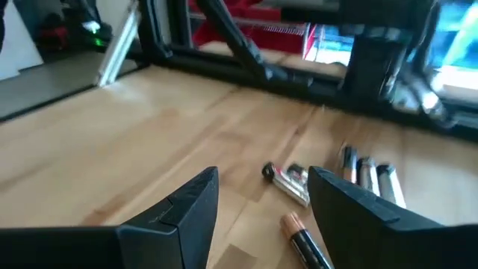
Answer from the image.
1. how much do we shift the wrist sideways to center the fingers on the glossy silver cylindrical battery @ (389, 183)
106 mm right to line up with the glossy silver cylindrical battery @ (389, 183).
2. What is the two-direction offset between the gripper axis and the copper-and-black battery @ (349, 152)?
To center the copper-and-black battery @ (349, 152) on the tool axis, the gripper moves 87 mm right and 38 mm down.
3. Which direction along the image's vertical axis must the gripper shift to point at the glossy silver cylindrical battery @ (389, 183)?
Shift down, then it points at the glossy silver cylindrical battery @ (389, 183).
